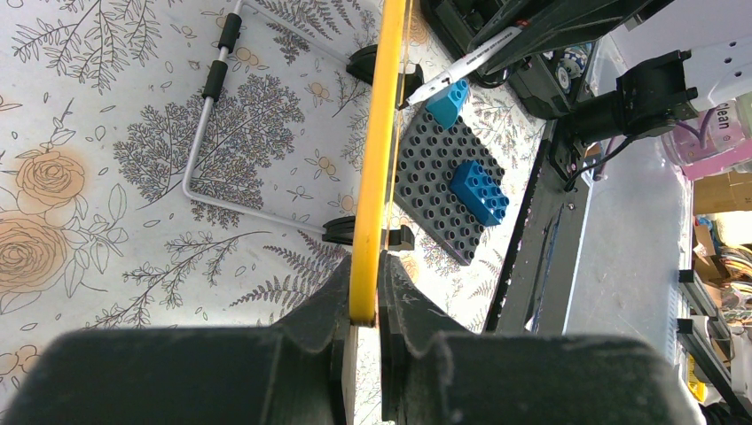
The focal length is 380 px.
What is the fingertip distance to the marker?
143 millimetres
